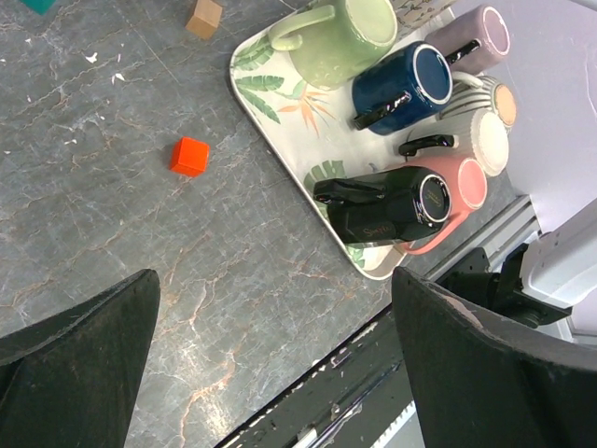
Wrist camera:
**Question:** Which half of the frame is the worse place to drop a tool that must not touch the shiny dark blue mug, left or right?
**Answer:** right

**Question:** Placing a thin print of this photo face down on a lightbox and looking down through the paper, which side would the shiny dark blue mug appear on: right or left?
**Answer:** left

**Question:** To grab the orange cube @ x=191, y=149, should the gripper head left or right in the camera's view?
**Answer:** left

